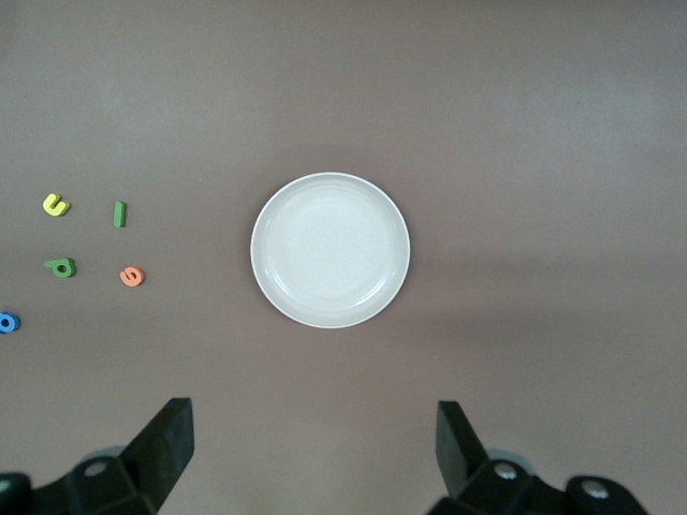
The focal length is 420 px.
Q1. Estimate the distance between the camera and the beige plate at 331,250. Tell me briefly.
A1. Approximately 53.8 cm.

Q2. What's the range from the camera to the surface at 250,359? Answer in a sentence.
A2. The camera is 57.1 cm from the surface at 250,359.

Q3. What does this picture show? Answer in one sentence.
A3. A round white plate sits on a plain greyish-brown surface with five small colourful letter-shaped pieces to its left and two black gripper fingers at the bottom edge.

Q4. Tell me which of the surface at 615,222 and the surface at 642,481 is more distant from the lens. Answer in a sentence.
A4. The surface at 642,481 is further.

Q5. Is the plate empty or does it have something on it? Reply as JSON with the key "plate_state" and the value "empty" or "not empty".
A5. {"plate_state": "empty"}

